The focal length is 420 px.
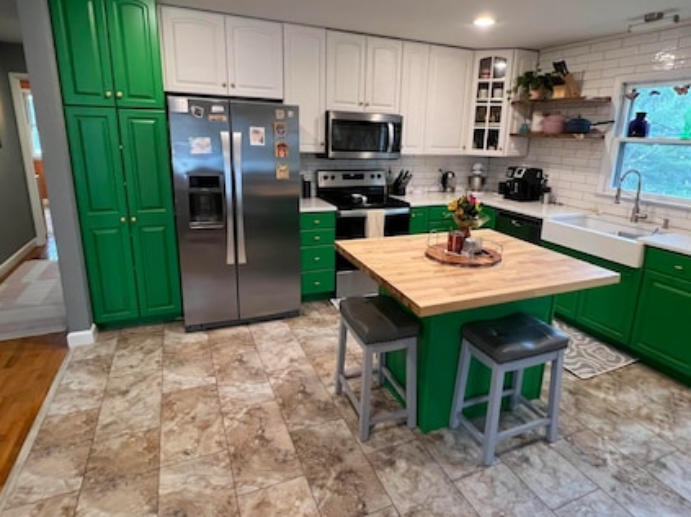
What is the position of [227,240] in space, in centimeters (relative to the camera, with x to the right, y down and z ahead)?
(-88, -15, 330)

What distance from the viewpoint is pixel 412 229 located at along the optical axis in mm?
4000

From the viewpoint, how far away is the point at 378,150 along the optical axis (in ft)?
12.7

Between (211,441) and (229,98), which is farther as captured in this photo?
(229,98)

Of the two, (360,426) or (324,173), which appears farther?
(324,173)

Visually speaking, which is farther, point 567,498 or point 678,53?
point 678,53

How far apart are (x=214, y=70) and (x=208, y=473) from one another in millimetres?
2737

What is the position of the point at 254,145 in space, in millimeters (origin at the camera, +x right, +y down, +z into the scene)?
(-662, -845, 3161)

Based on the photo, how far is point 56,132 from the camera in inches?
109

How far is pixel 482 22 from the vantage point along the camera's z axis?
313 cm

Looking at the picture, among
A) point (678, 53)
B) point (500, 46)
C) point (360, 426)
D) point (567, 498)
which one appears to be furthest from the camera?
point (500, 46)

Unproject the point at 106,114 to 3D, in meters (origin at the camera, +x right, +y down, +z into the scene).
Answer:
(-1.59, -0.98, 2.93)

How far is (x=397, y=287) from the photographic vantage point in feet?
6.05

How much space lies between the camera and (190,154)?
9.97ft

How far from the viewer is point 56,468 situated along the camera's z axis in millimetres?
2099

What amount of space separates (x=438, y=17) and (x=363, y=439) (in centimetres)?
294

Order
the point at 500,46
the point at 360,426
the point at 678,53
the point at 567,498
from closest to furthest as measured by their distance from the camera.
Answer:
1. the point at 567,498
2. the point at 360,426
3. the point at 678,53
4. the point at 500,46

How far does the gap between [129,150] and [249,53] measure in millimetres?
1186

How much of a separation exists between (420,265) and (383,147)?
205 centimetres

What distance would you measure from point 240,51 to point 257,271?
5.71ft

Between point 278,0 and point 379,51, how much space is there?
3.89 ft

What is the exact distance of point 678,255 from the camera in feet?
8.26

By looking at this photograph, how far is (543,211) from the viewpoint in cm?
365
